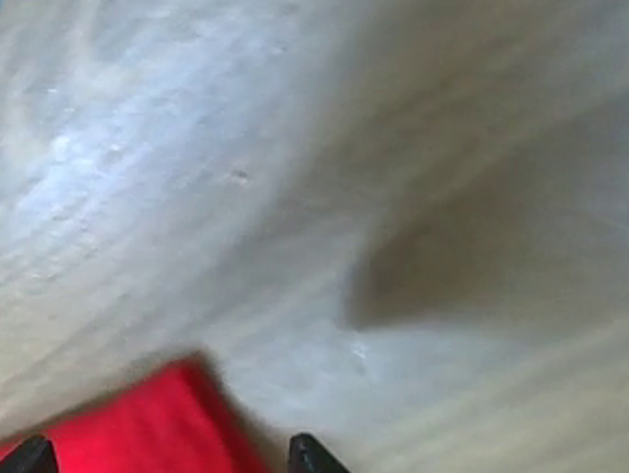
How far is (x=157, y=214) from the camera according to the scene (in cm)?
16.3

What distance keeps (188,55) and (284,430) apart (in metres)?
0.079

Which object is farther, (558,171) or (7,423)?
(7,423)

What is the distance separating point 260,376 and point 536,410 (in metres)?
0.053

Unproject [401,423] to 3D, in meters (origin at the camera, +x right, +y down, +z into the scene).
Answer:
(0.017, 0.037, 0.170)

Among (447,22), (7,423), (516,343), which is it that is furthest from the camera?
(7,423)

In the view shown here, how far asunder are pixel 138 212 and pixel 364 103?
0.159ft

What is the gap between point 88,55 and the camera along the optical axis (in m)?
0.152

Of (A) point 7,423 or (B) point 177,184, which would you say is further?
(A) point 7,423

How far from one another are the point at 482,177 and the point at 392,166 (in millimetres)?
15

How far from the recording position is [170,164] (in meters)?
0.158

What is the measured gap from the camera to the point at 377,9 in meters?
0.139

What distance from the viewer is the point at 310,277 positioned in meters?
0.161

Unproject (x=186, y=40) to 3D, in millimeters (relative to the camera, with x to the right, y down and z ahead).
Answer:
(-22, -33, 147)

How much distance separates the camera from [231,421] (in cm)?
18.0

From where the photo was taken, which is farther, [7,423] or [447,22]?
[7,423]

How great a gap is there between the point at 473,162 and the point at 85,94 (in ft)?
0.227

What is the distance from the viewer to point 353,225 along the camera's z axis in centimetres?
15.5

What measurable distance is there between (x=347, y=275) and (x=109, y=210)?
0.048 m

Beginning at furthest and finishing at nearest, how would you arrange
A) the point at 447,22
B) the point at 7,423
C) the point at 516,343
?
the point at 7,423
the point at 516,343
the point at 447,22

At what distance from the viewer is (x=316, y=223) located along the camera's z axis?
15.6 centimetres

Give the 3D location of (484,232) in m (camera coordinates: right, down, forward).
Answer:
(0.028, 0.000, 0.150)

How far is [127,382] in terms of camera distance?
18.2 centimetres
